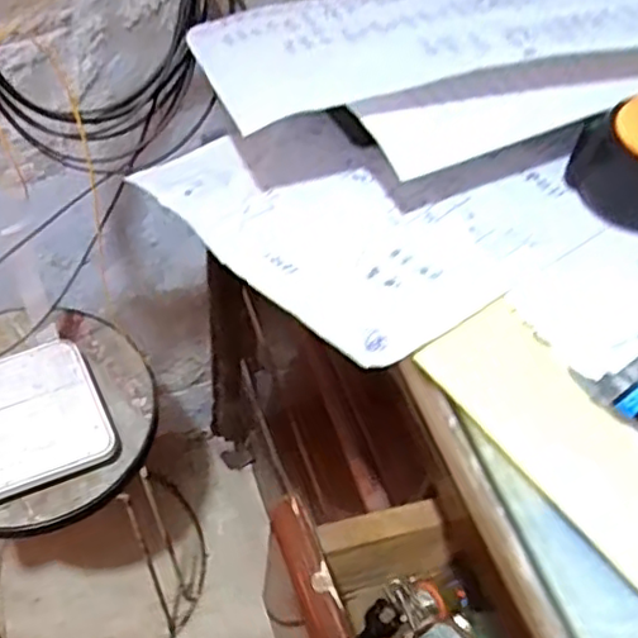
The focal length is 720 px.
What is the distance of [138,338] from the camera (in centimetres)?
94.5

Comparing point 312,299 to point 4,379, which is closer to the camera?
point 312,299

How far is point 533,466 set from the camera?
1.018ft

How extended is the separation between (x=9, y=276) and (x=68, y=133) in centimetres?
35.0

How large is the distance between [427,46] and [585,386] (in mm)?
191

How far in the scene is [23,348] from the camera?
0.700 meters

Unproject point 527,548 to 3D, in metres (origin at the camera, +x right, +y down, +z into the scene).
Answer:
(0.080, 0.091, 0.292)

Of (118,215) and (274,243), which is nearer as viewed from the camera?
(274,243)

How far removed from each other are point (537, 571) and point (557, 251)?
0.162 m

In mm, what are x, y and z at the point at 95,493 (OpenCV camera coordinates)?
(-211, 164, 652)

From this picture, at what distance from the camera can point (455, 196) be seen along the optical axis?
1.326ft

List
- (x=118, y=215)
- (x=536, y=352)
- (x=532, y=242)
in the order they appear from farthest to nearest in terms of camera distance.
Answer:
(x=118, y=215) → (x=532, y=242) → (x=536, y=352)

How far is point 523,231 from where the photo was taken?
394 millimetres

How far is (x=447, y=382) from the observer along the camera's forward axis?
329mm

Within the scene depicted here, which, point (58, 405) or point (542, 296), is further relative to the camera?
point (58, 405)

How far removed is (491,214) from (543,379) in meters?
0.101

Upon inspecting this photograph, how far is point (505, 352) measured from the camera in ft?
1.122

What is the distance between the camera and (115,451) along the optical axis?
2.254ft

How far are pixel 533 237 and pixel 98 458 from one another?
44.4 centimetres

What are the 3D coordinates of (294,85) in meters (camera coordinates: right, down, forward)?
(-0.015, -0.111, 0.385)

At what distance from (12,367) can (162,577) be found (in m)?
0.452

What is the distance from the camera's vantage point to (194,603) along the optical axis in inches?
38.84

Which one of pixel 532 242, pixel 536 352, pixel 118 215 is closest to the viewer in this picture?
pixel 536 352
